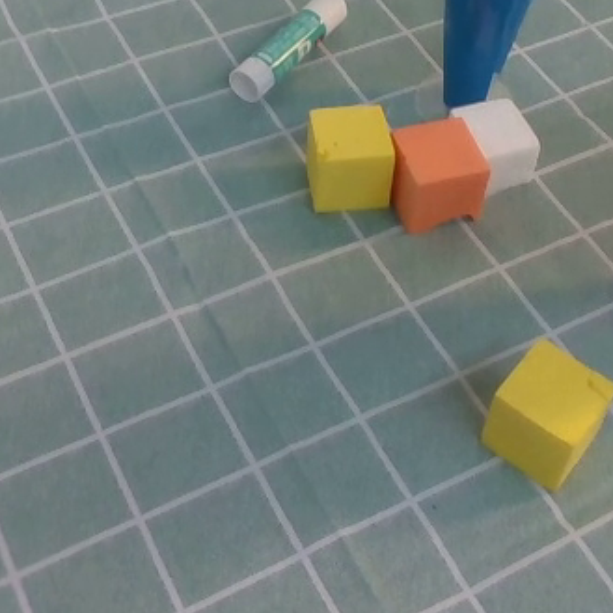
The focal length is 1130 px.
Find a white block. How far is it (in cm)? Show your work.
Position in the image: (500, 131)
Edge pixels: (483, 101), (519, 183)
Size in the image = sqrt((519 - 483)**2 + (183 - 101)**2) = 90 px
True size ~ 4.3 cm
Distance = focal length * true size / size in the image = 1130 * 4.3 / 90 = 54.0 cm
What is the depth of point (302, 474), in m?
0.444
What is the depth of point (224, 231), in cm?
52.4
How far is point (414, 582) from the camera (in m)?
0.417
